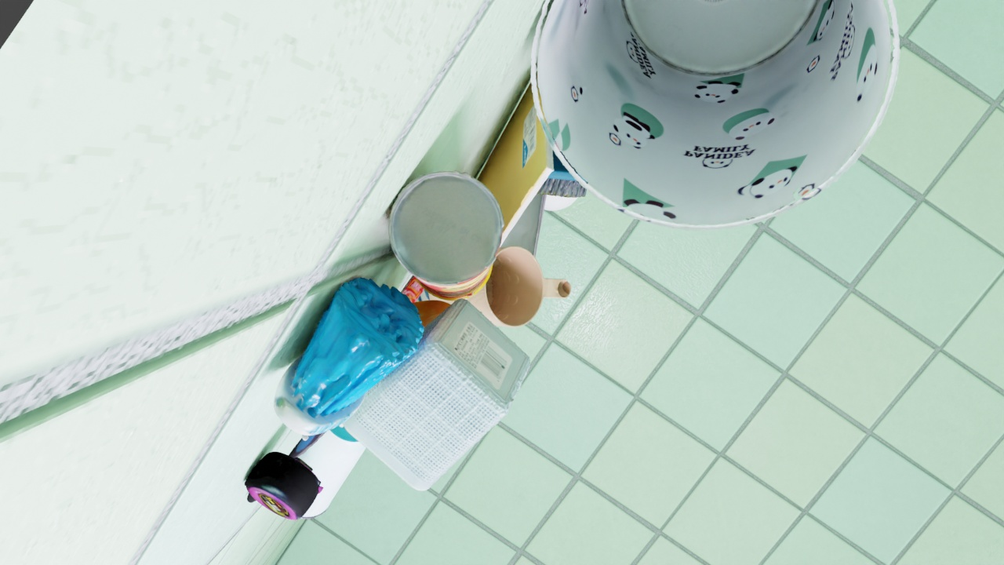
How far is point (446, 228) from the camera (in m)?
0.49
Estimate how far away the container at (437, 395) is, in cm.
55.4
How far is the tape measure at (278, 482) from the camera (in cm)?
59.3
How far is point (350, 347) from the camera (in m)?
0.50
